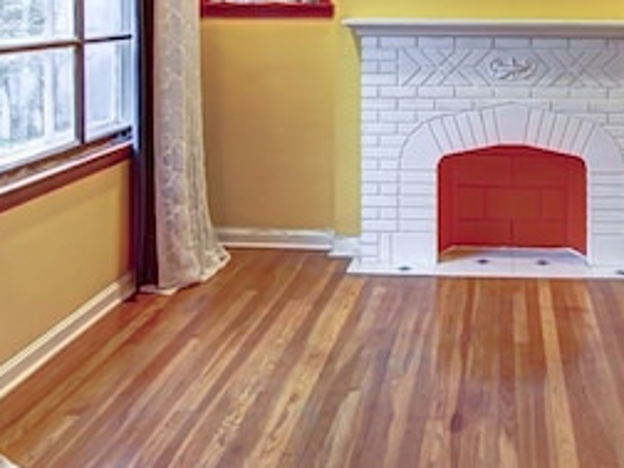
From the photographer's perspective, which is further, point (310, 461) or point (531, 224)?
point (531, 224)

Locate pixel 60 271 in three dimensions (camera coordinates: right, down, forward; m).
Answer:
(-0.95, 0.13, 3.86)

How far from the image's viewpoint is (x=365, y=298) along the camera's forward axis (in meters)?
4.40

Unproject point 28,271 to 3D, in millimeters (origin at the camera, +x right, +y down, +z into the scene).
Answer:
(-1000, 122, 3599)

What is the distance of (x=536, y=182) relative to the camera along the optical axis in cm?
499

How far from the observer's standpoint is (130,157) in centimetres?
443

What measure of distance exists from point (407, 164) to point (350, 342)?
1.31 meters

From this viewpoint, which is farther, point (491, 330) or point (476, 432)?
point (491, 330)

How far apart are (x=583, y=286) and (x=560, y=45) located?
4.00 ft

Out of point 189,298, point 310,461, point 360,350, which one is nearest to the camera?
point 310,461

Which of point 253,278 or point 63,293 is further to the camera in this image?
point 253,278

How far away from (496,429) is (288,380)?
84 centimetres

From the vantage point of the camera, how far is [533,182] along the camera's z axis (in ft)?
16.4

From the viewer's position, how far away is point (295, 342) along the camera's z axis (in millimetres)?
3837

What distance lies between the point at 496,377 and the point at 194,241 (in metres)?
1.87

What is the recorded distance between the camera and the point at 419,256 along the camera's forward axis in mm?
4856

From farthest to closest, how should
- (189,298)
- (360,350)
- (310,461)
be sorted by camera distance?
1. (189,298)
2. (360,350)
3. (310,461)

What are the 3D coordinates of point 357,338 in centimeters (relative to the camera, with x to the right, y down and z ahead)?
(20, 42, 388)

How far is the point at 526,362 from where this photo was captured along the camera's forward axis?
349cm

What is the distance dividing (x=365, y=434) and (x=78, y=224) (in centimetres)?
164

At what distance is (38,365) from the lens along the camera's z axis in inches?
145

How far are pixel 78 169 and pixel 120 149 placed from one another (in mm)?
427

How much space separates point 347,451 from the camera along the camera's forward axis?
2860 millimetres
